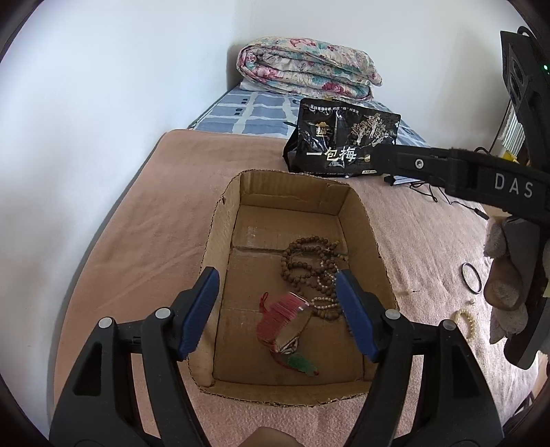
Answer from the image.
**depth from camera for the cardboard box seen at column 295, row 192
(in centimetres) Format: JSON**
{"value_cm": 30.3}

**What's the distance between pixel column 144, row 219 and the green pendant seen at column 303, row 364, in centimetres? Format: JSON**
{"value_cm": 28.3}

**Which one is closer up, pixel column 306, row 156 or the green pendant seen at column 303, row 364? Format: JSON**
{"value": "green pendant seen at column 303, row 364"}

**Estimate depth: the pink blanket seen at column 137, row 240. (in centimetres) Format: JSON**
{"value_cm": 24.7}

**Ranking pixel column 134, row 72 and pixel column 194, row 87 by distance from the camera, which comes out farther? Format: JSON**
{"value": "pixel column 194, row 87"}

